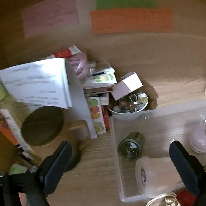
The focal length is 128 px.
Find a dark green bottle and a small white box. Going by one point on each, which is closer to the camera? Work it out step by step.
Dark green bottle: pixel (131, 146), depth ≈ 20.1 cm
Small white box: pixel (127, 85), depth ≈ 28.3 cm
Depths: 20.1 < 28.3
Closer: dark green bottle
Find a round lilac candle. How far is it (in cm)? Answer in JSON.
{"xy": [202, 141], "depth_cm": 22.1}
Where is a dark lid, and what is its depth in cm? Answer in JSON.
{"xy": [43, 125], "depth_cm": 18.4}
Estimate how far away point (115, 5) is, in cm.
22.5
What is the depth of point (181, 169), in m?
0.082
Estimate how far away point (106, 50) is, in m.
0.294
